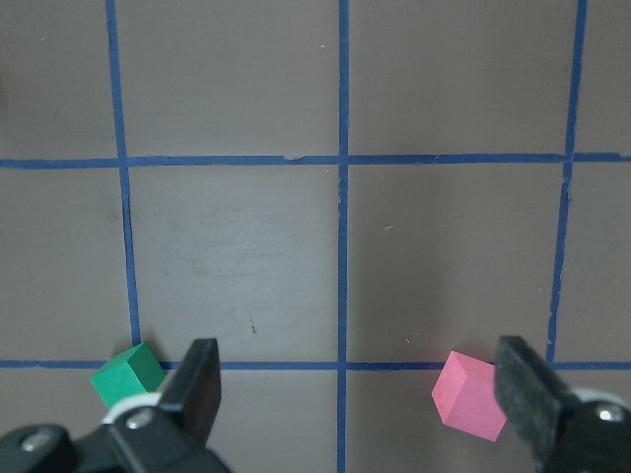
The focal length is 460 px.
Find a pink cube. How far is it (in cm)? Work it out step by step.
Pixel: (463, 394)
Edges: (460, 429), (484, 362)
Apparent span = √((484 − 460)² + (429 − 362)²) = 71 px
Actual span ≈ 7.7 cm
Distance from the camera = focal length × actual span ÷ apparent span = 460 × 7.7 ÷ 71 = 49.9 cm
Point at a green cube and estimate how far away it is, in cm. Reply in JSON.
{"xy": [132, 373], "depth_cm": 48.1}
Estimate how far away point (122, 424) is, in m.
0.096
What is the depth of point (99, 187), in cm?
50.3
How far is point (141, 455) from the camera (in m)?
0.086
